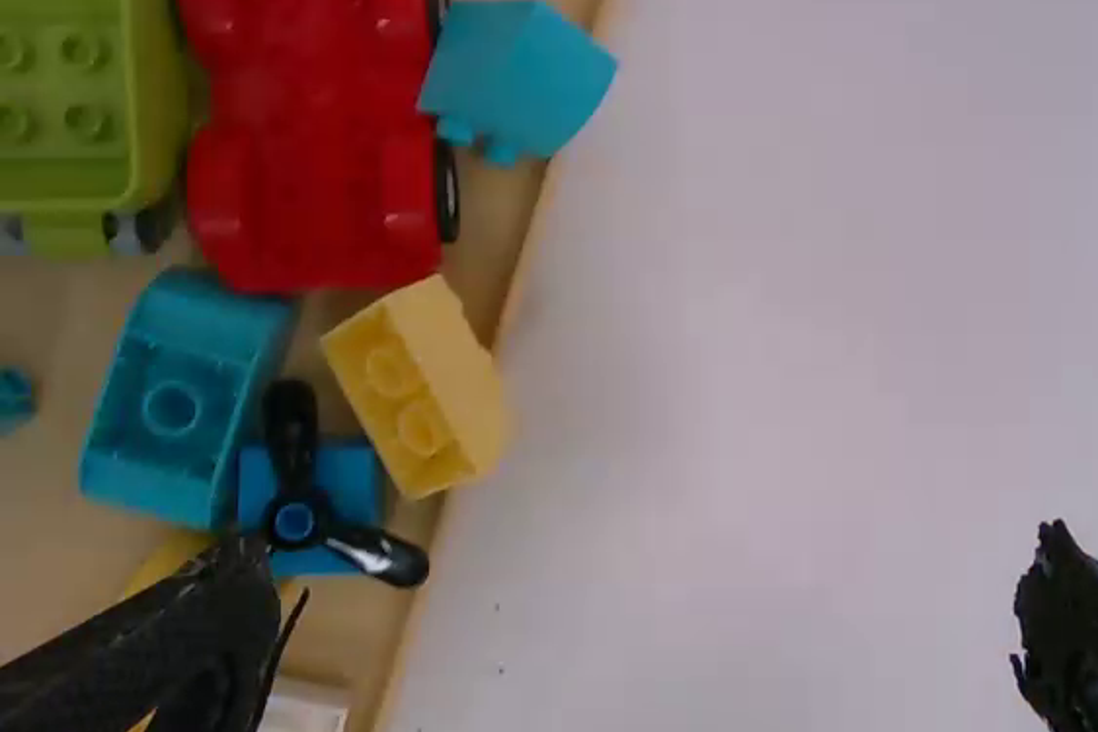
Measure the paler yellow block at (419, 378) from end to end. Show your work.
Actual size ≈ 4.7 cm
Edge pixels: (375, 301), (475, 477)
Size in pixels = sqrt((475 - 375)^2 + (477 - 301)^2) = 202 px
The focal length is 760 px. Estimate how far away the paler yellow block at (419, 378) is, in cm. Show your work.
Depth = focal length * actual size / size in pixels = 760 * 4.7 / 202 = 17.7 cm
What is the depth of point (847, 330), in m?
0.230
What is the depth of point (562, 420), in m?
0.219
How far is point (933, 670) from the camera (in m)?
0.235
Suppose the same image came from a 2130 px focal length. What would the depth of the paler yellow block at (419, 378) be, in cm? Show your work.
Depth = focal length * actual size / size in pixels = 2130 * 4.7 / 202 = 49.6 cm
